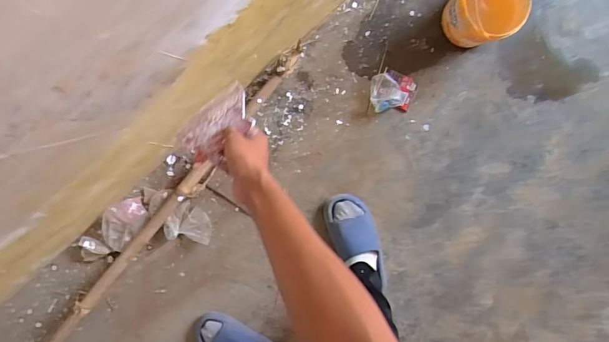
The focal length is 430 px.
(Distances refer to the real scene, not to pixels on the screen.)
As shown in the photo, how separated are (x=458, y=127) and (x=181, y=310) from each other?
2.915ft

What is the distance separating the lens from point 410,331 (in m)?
1.185

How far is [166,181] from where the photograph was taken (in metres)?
1.137

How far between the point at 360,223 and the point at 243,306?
39.0 cm

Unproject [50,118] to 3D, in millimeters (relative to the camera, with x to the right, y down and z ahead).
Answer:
(-239, -49, 408)

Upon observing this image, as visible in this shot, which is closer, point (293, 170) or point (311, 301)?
point (311, 301)

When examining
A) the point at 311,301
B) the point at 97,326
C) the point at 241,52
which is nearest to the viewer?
the point at 311,301

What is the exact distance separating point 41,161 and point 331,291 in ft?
1.157

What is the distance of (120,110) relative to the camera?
526 millimetres

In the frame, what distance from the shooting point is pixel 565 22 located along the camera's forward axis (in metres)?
1.139

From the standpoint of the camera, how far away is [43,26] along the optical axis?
0.287 metres

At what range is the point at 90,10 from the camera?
31.2cm

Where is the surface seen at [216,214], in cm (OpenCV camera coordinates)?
(-23.4, 11.7, 115.3)

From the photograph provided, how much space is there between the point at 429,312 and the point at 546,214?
41.3 cm

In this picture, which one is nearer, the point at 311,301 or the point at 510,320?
the point at 311,301

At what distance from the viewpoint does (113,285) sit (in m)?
1.133

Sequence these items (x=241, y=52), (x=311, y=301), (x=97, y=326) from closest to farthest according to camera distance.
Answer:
(x=311, y=301) → (x=241, y=52) → (x=97, y=326)

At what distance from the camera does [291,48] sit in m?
1.056

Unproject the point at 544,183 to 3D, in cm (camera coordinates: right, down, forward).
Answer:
(64.4, 3.3, 116.0)

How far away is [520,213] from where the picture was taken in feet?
3.827

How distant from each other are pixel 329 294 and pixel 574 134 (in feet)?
3.515

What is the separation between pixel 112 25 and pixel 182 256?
2.933 ft
